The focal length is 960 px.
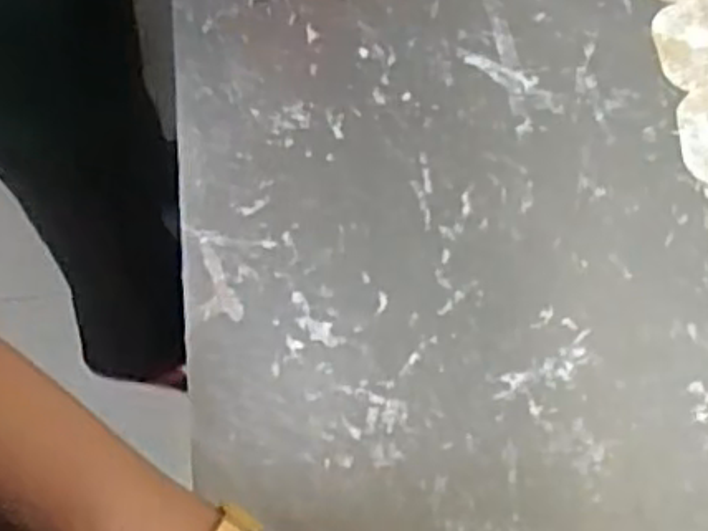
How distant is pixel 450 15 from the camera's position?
0.640m

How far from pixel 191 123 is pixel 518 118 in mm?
207

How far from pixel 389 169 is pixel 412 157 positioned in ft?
0.056

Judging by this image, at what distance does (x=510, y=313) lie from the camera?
549mm

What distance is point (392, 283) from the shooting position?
0.559m

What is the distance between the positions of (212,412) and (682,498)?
0.253 meters

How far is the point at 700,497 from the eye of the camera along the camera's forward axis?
0.504m

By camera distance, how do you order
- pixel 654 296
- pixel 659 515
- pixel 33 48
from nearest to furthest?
pixel 659 515, pixel 654 296, pixel 33 48

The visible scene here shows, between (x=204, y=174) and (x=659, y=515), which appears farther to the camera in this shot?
(x=204, y=174)

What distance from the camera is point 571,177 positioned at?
0.587 meters

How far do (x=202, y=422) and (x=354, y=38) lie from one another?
0.272m

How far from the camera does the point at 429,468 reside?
1.680ft

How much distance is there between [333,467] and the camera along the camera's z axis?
51.4 centimetres

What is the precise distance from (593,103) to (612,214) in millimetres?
82

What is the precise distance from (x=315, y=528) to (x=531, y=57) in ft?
1.086

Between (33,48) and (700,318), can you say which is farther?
(33,48)

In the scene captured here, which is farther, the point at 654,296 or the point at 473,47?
the point at 473,47

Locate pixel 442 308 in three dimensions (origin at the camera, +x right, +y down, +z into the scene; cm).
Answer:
(5.1, 2.5, 55.1)

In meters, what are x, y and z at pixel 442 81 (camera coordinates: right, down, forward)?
(0.057, -0.119, 0.614)

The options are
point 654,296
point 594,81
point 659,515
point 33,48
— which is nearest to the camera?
point 659,515

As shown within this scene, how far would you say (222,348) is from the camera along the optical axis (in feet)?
1.783

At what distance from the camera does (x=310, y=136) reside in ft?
1.963

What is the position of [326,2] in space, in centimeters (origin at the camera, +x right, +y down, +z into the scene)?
(-1.8, -17.8, 64.4)
